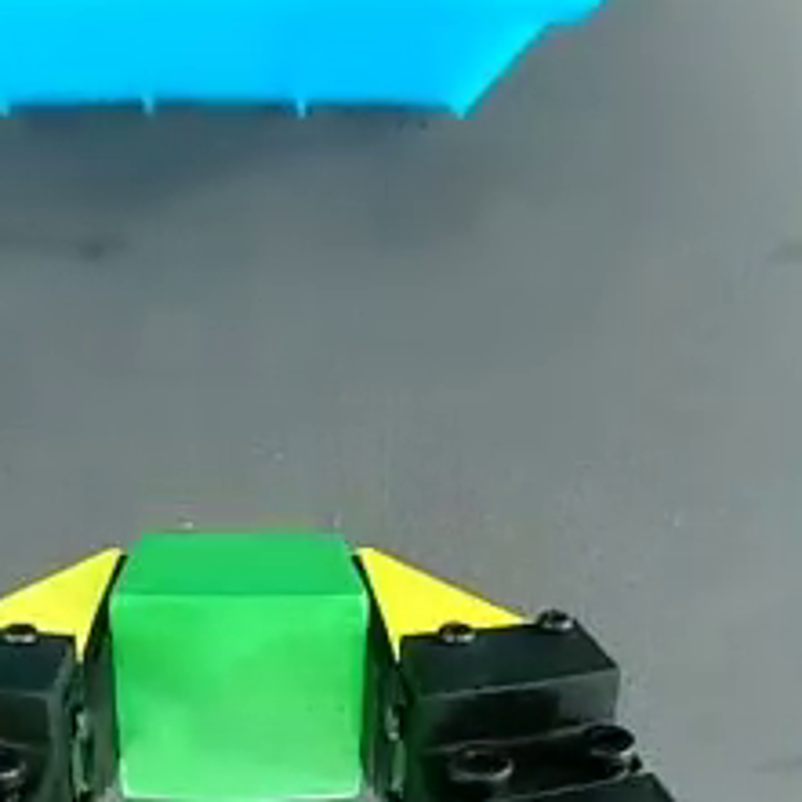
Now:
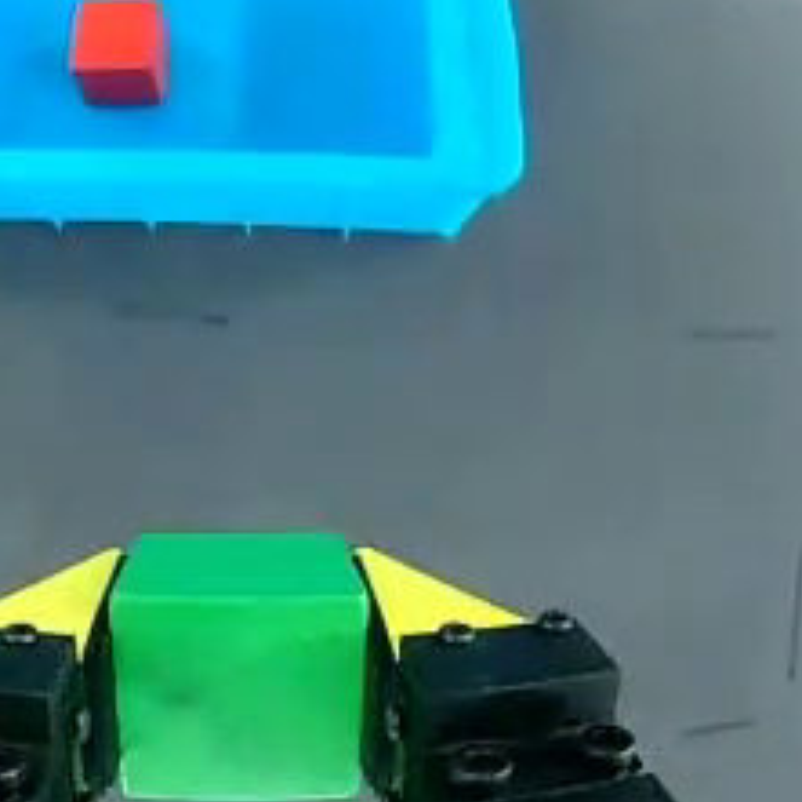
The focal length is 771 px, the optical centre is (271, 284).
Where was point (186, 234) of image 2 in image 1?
[49, 113]
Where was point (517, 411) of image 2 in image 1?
[561, 372]
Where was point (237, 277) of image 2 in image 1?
[127, 176]
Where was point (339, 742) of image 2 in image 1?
moved
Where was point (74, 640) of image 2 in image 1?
on the gripper
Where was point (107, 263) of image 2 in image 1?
out of view
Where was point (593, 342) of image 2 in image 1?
[663, 267]
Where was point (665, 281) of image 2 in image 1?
[750, 180]
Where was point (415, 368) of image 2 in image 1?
[409, 310]
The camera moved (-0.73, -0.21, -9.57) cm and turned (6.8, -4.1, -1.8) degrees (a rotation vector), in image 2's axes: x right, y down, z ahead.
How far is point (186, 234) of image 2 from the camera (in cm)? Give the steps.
Match in image 1: (49, 113)
Lens distortion: too large to triangulate
Estimated depth ~ 26.9 cm
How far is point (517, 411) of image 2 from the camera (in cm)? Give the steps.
Match in image 1: (561, 372)
Lens distortion: too large to triangulate
Estimated depth ~ 25.5 cm
